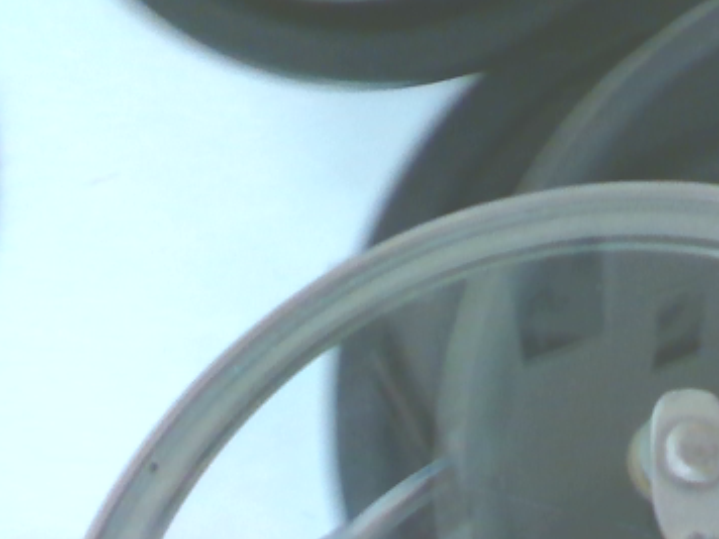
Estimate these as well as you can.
### How far is the spot at pixel [31, 194] from me, looking through this camera?
Approx. 0.324 metres.

### How far does the spot at pixel [3, 210] lie from the point of view of this shot?
Approx. 0.323 metres.

### Compute the depth of the spot at pixel [328, 103] in camera coordinates.
Approx. 0.327 metres.

### depth from camera for the spot at pixel [128, 75]
Approx. 0.327 metres.

### Quick one: depth of the spot at pixel [17, 523]?
Approx. 0.315 metres.

### Tell me the distance between the camera and the spot at pixel [120, 408].
Approx. 0.318 metres.

### Along the viewing direction, how far away is the spot at pixel [326, 57]?
Approx. 0.322 metres.

